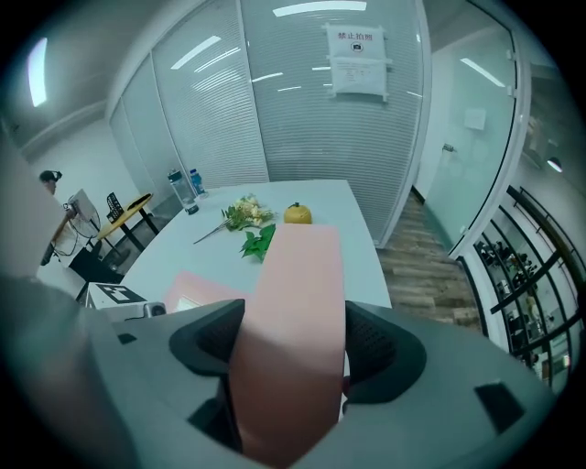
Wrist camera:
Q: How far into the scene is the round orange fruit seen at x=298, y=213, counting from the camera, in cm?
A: 45.1
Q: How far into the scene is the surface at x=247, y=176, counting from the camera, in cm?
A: 118.4
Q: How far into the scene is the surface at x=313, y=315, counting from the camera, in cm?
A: 7.6
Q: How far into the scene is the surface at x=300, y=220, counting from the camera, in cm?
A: 45.0
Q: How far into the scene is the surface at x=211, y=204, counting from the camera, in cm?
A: 72.2
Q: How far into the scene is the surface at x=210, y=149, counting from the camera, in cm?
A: 107.6
